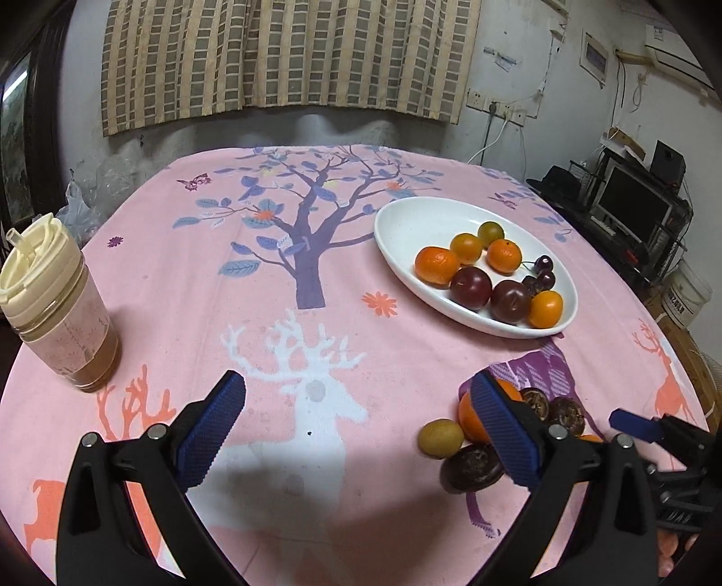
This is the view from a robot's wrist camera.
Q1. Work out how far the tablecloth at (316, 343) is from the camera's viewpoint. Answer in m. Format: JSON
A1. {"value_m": 0.207}

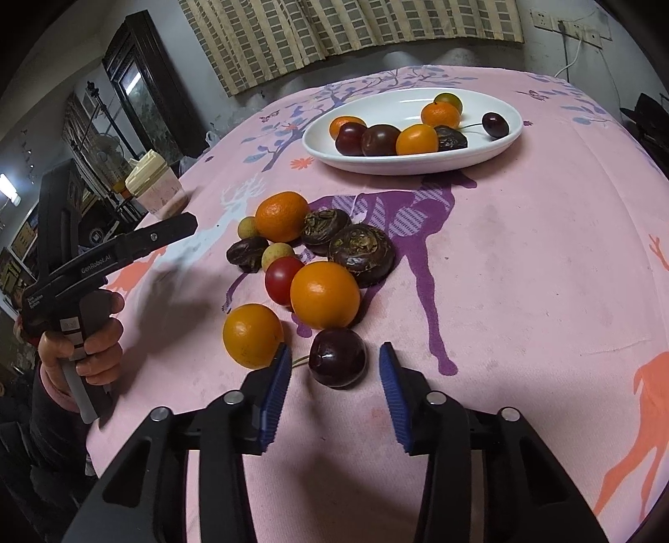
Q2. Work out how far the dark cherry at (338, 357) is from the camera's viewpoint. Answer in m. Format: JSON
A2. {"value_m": 0.111}

